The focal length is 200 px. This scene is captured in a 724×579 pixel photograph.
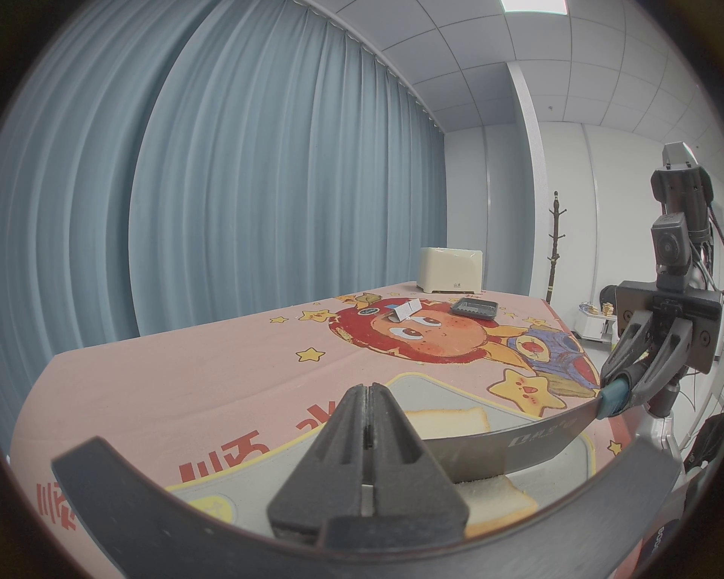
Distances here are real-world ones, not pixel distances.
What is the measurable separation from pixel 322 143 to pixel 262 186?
498mm

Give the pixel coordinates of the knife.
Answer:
[528,443]

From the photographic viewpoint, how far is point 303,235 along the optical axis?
3.345 ft

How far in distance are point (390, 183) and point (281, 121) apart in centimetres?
101.6

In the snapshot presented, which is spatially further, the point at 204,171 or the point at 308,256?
the point at 308,256

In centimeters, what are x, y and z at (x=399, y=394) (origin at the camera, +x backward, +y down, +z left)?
(-16.9, 10.0, -3.6)

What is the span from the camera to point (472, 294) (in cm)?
65.6

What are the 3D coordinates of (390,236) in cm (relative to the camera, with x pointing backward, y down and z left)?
(-163.9, -44.4, -25.1)

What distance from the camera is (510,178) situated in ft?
6.709

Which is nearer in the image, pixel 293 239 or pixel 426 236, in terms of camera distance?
pixel 293 239

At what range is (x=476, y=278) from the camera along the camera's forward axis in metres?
0.646

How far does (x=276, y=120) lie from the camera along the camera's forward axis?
77.0cm

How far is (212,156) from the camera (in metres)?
0.630

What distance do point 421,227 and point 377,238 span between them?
0.835 metres

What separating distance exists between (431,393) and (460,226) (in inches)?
117.07

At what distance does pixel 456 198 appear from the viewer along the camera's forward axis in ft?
8.411

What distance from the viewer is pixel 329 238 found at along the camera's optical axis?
46.35 inches

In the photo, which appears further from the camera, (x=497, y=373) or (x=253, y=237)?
(x=253, y=237)
